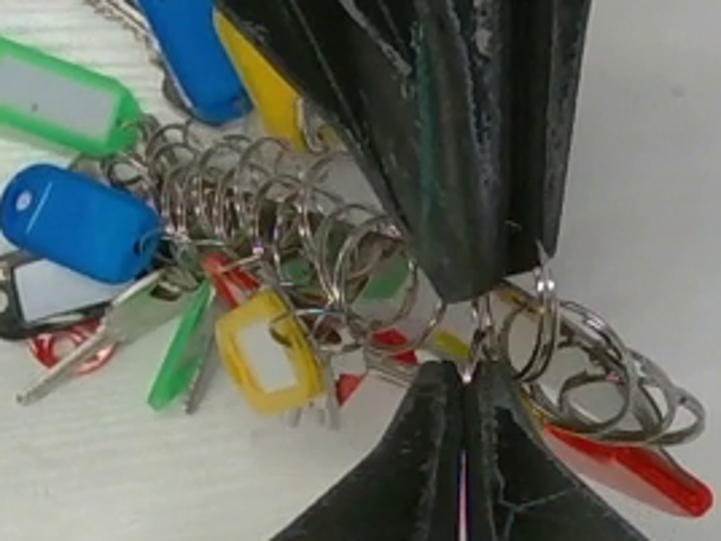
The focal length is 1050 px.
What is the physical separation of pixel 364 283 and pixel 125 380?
0.094 m

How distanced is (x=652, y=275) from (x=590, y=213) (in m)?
0.025

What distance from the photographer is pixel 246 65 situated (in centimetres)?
26.3

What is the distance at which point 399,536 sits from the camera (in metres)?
0.085

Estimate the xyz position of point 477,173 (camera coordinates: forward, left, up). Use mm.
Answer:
(131, -15, 12)

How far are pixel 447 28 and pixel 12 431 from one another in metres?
0.194

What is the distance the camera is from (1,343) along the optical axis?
27.2 cm

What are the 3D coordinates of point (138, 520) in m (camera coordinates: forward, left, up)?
(0.273, 0.055, -0.063)

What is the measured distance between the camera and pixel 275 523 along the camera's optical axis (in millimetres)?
277

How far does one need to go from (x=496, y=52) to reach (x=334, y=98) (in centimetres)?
2.5

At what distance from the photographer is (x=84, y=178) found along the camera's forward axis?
0.867 feet

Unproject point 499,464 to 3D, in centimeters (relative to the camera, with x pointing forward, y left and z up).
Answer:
(10.2, -1.4, -1.9)

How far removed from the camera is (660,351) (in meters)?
0.292

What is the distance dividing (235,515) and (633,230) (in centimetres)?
13.4

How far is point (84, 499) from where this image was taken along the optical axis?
27.2cm

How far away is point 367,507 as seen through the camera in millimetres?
92

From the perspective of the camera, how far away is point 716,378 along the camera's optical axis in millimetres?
294
